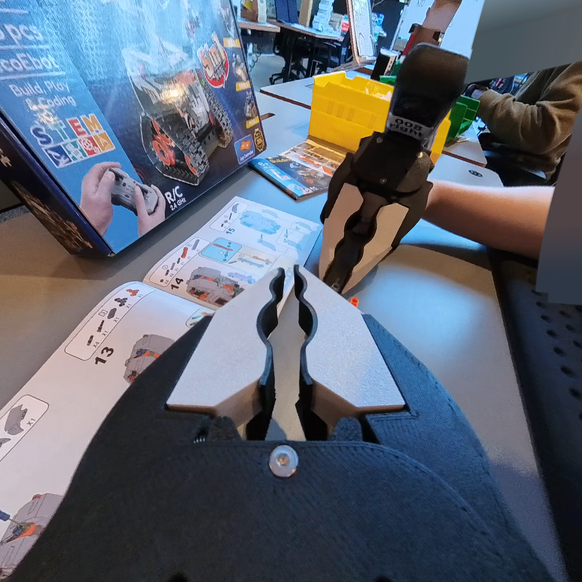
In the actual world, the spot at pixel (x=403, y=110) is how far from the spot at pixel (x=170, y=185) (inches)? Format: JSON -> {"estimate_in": 8.7}
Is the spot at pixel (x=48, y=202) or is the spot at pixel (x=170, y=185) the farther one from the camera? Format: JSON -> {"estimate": "spot at pixel (x=170, y=185)"}
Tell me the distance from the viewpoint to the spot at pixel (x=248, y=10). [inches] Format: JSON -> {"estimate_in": 90.8}
